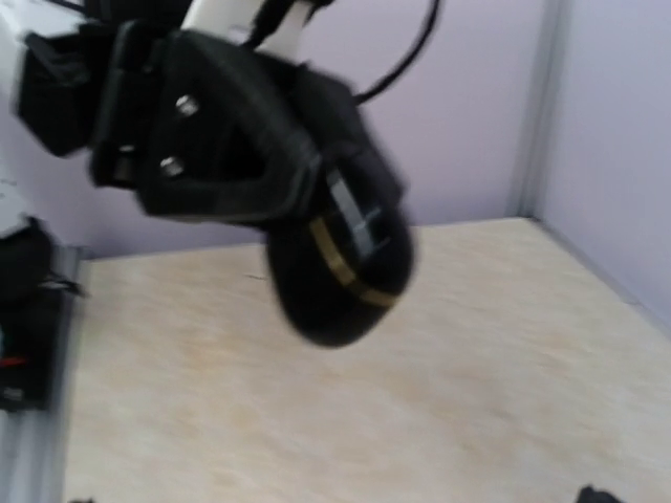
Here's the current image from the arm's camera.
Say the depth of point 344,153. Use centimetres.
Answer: 13.8 centimetres
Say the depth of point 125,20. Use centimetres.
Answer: 23.4 centimetres
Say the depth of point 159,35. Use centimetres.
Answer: 17.6 centimetres
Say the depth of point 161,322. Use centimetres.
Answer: 59.7 centimetres
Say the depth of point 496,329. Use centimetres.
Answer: 61.4 centimetres
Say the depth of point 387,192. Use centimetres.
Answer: 13.1 centimetres
